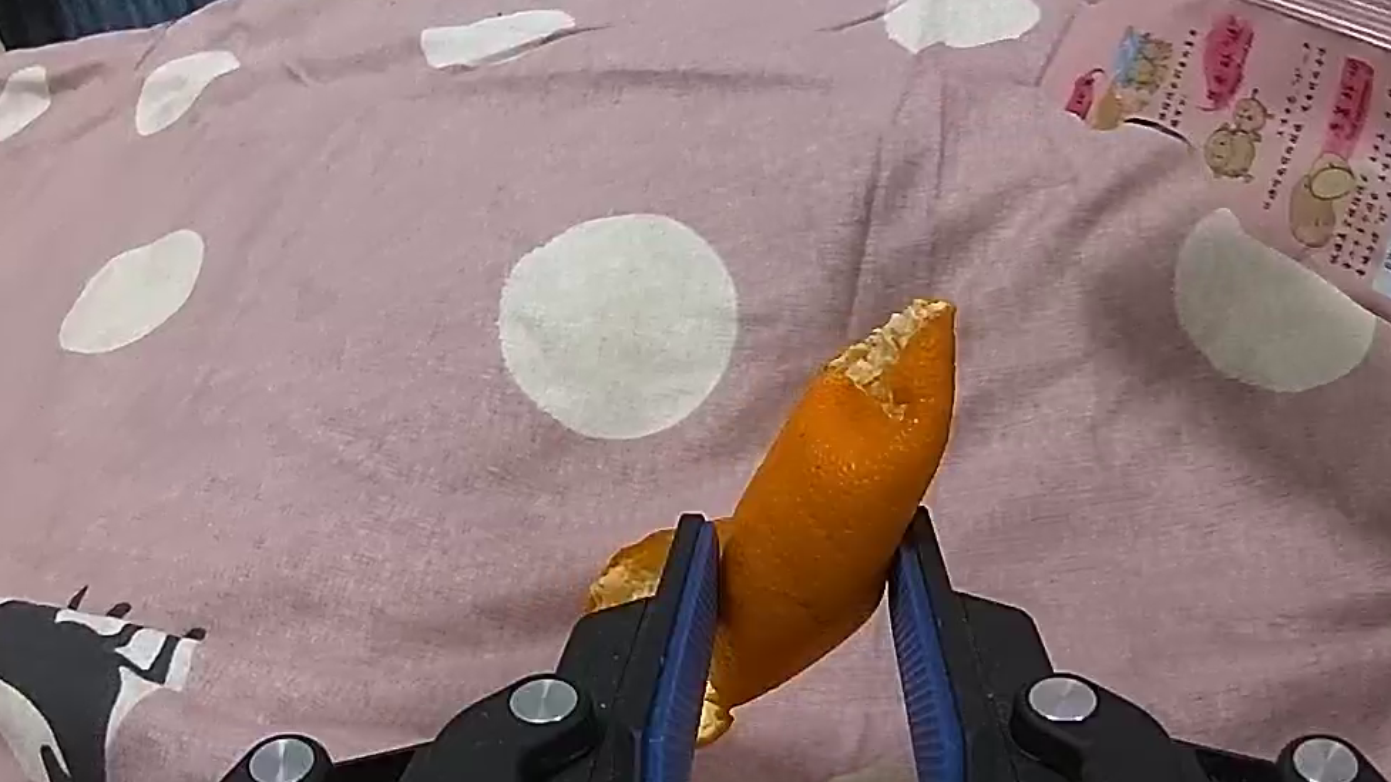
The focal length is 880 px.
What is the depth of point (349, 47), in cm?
35.8
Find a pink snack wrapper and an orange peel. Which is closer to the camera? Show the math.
Pink snack wrapper: pixel (1329, 17), depth ≈ 14.9 cm
Orange peel: pixel (806, 544), depth ≈ 11.2 cm
Depths: 11.2 < 14.9
Closer: orange peel
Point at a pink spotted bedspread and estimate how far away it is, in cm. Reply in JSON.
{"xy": [292, 326], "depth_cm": 23.2}
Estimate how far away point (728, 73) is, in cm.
30.5
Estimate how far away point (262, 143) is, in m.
0.31
